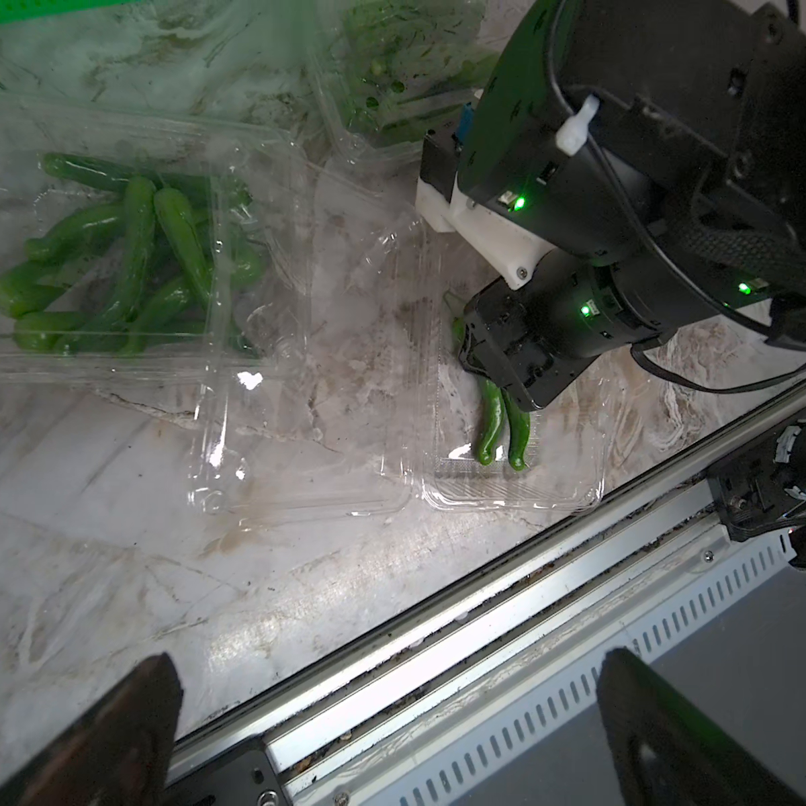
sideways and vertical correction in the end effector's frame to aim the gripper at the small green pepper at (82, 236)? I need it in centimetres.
17.2cm to the left, 5.8cm up

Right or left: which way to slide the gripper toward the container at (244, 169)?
Left

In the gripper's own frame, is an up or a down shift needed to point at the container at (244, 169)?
Up

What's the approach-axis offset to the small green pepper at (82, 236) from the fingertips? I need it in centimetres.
20.5cm

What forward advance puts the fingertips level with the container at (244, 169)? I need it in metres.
0.280m

